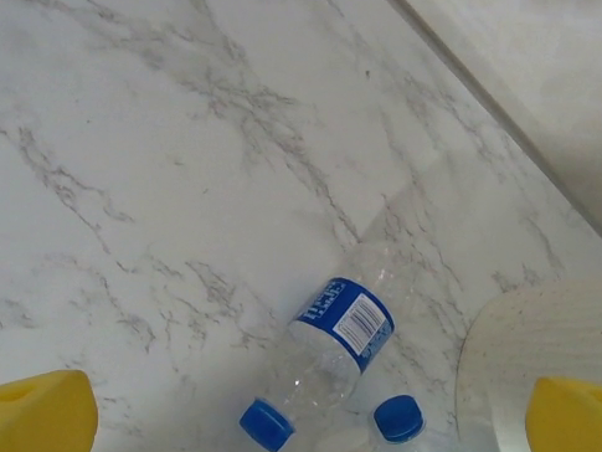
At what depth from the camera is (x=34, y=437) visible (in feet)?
0.25

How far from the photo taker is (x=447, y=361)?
16.51 inches

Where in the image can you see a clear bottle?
[333, 349]

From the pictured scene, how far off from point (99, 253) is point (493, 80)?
455 millimetres

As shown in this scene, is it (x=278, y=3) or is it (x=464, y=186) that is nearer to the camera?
(x=278, y=3)

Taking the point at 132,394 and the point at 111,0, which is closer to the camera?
the point at 132,394

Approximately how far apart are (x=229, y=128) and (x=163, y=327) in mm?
147

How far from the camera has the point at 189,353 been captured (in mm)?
300

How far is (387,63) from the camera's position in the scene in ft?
1.51

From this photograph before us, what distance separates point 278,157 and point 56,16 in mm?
168

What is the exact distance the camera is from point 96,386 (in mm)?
268

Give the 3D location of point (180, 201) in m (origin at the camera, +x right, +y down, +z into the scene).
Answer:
(-0.079, -0.016, 0.319)

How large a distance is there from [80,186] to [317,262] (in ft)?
0.56

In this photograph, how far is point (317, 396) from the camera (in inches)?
11.49

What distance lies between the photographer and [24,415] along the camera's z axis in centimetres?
7.3

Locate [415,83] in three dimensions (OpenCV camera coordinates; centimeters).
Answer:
(11.1, -13.7, 47.5)

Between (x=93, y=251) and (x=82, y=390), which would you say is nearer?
(x=82, y=390)

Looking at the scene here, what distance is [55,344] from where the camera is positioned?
262 mm
